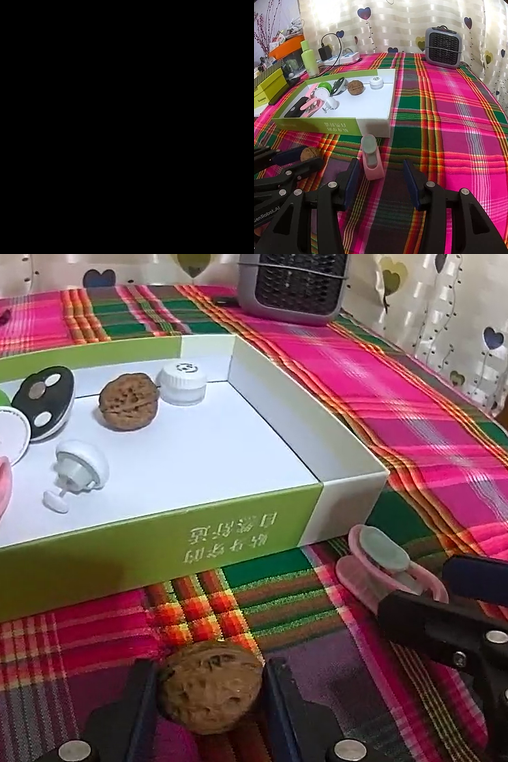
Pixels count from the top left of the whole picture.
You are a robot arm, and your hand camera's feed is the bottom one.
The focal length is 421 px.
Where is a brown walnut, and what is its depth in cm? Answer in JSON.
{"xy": [210, 694], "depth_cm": 10.4}
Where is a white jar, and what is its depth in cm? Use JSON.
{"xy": [183, 380], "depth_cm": 21.8}
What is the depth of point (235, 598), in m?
0.151
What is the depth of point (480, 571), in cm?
14.8
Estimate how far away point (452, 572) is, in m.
0.160
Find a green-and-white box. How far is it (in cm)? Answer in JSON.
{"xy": [73, 570], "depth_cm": 12.6}
